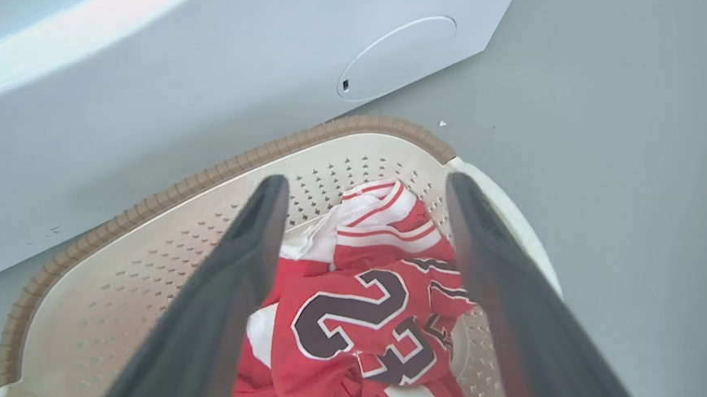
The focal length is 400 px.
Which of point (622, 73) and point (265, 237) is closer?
point (265, 237)

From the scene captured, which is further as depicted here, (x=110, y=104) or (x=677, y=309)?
(x=677, y=309)

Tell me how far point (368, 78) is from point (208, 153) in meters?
0.150

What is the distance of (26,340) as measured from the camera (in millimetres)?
254

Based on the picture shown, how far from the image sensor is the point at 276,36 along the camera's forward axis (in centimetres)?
24.0

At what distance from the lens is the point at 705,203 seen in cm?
39.7

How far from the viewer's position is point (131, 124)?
26.4 centimetres

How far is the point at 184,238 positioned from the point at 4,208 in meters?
0.125

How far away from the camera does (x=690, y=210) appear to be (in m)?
0.397

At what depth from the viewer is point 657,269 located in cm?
38.7

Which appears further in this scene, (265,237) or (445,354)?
(445,354)

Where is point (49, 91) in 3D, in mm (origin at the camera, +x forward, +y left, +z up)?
(208, 157, 55)

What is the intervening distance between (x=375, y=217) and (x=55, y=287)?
0.763ft

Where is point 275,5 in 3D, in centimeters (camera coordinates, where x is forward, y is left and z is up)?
(21.5, 4.4, 10.6)

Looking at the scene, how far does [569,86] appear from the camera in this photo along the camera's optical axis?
0.433 m

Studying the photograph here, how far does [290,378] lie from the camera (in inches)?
11.19

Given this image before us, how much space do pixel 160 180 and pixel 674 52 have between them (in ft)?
1.880

